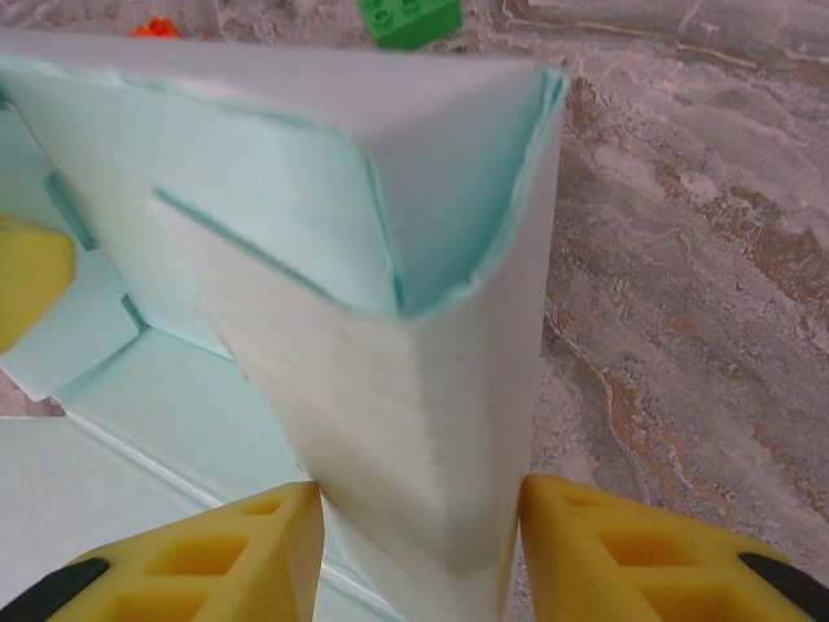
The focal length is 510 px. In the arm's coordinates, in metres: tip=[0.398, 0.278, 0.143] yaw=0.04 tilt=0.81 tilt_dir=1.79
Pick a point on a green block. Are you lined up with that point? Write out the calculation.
Green block: at (402, 25)
Where the gripper would land, going straight down: (477, 500)
Error right in the picture ~ -0.022 m
Error up in the picture ~ 0.231 m
Picture right, in the arm's axes = (cos(yaw), sin(yaw)) = (cos(0.04), sin(0.04)) = (0.999, 0.040)
Picture up, in the arm's axes = (-sin(yaw), cos(yaw)) = (-0.040, 0.999)
Move = error right * picture right + error up * picture up = -0.022 * (0.999, 0.040) + 0.231 * (-0.040, 0.999) = (-0.031, 0.230) m
Goal = tip + move = (0.398, 0.278) + (-0.031, 0.230) = (0.367, 0.508) m
Distance to move = sqrt((-0.031)**2 + 0.230**2) = 0.232 m
Lined up (within 0.02 m)? 0.232 >= 0.02, so no
